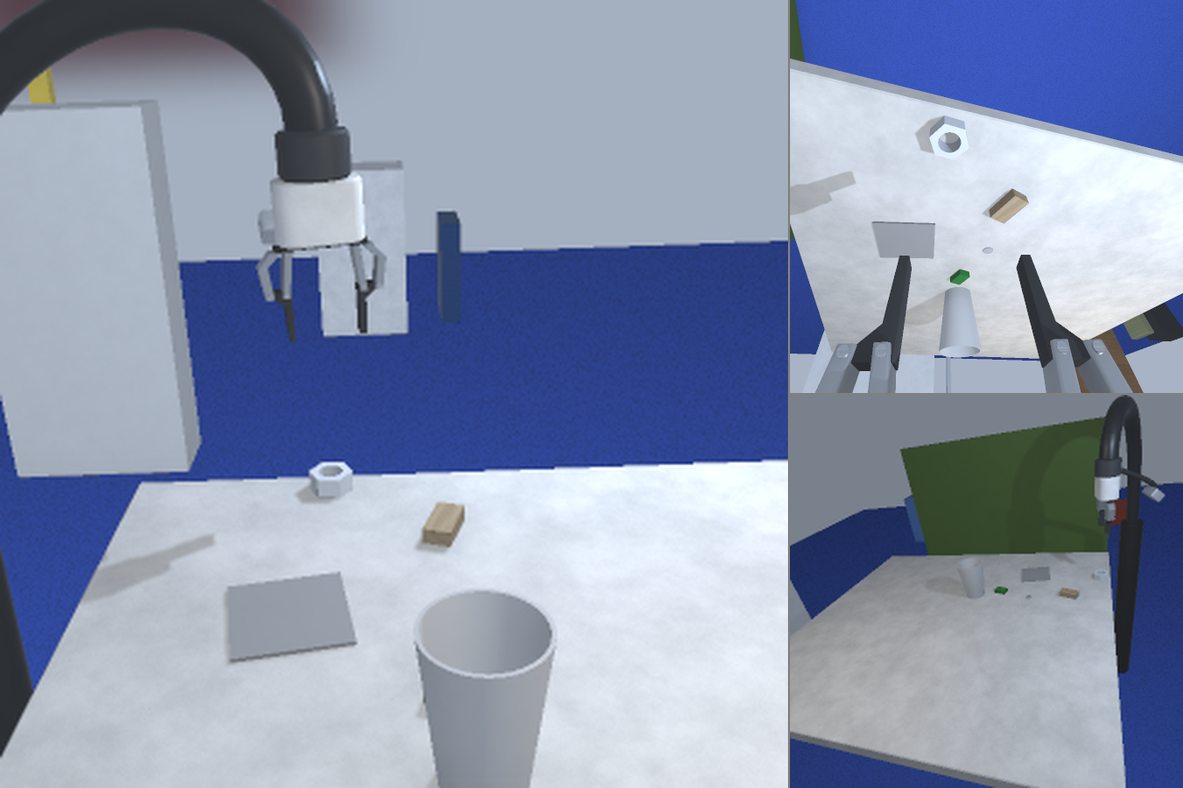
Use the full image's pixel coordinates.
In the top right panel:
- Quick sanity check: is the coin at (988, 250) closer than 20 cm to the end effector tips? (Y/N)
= N
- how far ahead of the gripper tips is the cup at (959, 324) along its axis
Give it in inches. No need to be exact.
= 4
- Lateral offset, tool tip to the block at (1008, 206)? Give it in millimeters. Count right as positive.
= +73
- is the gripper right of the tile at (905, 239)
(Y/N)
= Y
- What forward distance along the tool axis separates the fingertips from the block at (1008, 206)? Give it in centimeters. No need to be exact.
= 15
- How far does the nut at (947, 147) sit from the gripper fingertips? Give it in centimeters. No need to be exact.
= 16
